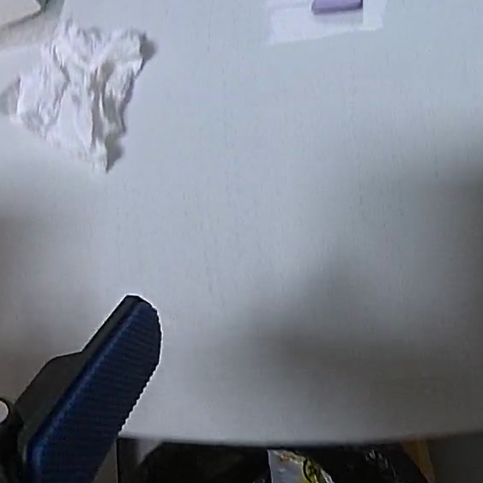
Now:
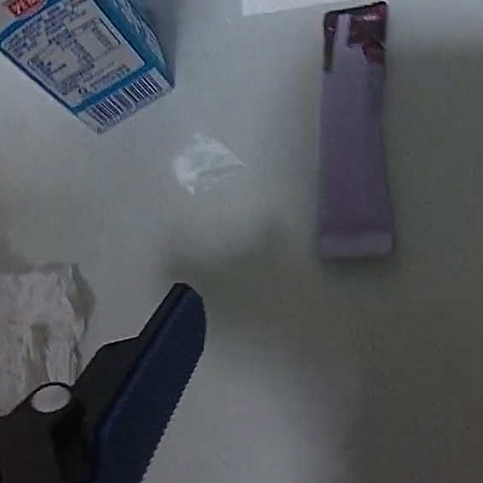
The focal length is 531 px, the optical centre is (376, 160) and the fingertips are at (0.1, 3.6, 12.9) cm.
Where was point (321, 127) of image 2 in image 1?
out of view
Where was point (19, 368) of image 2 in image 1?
[84, 84]
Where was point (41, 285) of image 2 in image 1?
[115, 38]
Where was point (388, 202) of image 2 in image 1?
out of view
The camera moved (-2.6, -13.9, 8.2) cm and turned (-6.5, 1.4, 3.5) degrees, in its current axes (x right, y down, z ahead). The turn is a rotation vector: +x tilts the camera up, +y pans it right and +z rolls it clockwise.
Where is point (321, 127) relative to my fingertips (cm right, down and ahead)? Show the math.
Match in image 1: out of view, so can't triangulate
Depth by eye: about 19.8 cm
Right of the camera = (x - centre x) * depth / focal length = (321 - 376) * 19.8 / 531 = -2.1 cm
Down from the camera = (y - centre y) * depth / focal length = (127 - 160) * 19.8 / 531 = -1.2 cm
From the fingertips = (right, down, depth) - fingertips = (-2.1, -1.2, 19.8) - (0.1, 3.6, 12.9) = (-2.2, -4.8, 6.9) cm
If I closed now, would that point be between the fingertips? no
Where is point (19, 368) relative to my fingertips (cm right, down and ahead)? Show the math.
Match in image 1: (84, 84)
Lens distortion: too large to triangulate
Depth by eye: about 15.9 cm
Right of the camera: about -13.8 cm
Down from the camera: about 8.1 cm
From the fingertips = (right, down, depth) - fingertips = (-13.8, 8.1, 15.9) - (0.1, 3.6, 12.9) = (-13.9, 4.5, 3.0) cm
If I closed now, would that point be between the fingertips? no
